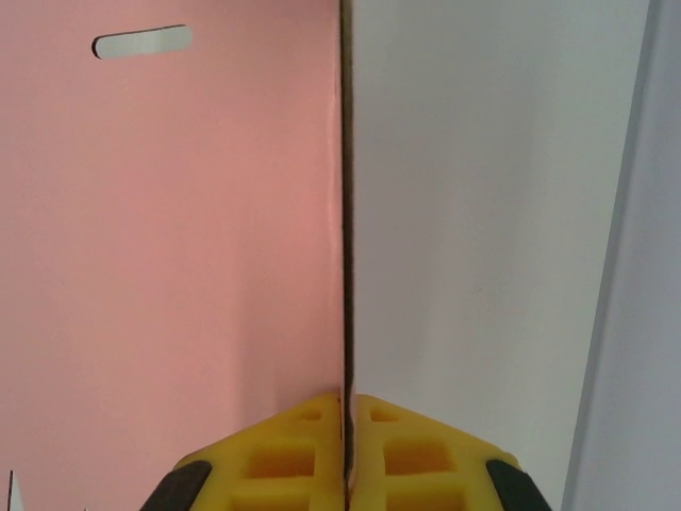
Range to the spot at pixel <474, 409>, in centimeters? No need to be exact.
39
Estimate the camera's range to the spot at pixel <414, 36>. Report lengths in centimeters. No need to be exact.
31
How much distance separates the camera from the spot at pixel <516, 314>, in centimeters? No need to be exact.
39
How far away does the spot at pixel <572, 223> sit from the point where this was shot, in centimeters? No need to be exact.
41
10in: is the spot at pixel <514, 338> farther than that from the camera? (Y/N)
Y.
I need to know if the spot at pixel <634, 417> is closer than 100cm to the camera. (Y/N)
Y.
